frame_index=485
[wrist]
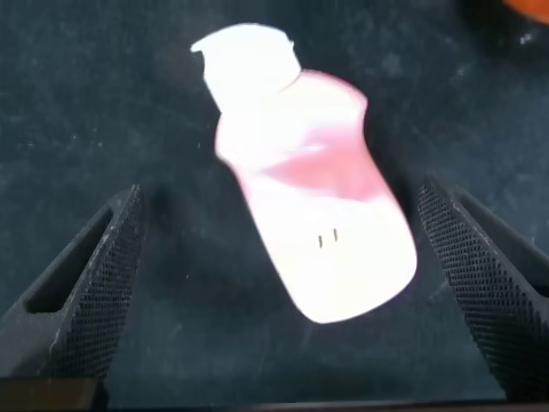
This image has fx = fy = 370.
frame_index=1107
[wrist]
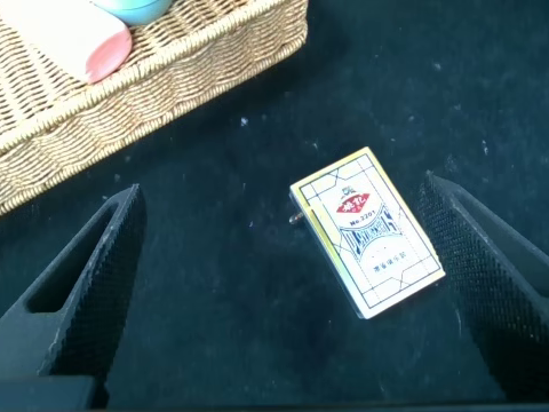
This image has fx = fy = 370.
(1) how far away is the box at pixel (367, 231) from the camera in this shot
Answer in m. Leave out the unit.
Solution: 0.237
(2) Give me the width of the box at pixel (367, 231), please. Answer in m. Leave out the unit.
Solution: 0.061
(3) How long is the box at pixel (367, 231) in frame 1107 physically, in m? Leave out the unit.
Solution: 0.097
